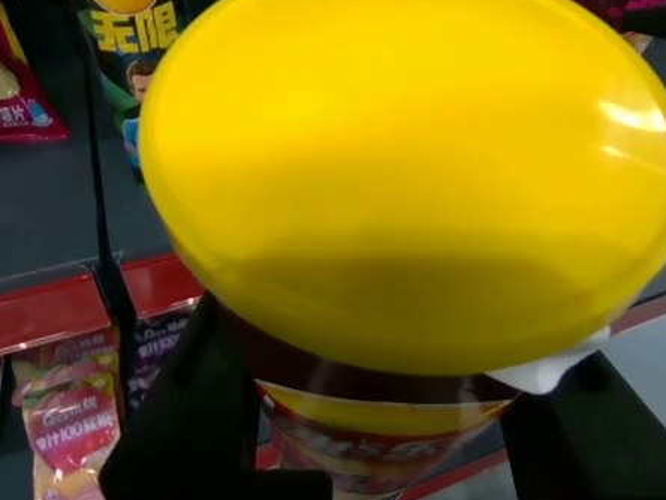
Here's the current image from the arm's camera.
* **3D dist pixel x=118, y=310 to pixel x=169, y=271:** 1.9 inches
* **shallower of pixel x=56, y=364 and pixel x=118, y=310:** pixel x=118, y=310
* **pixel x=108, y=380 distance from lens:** 26.1 inches
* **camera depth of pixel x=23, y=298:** 12.3 inches
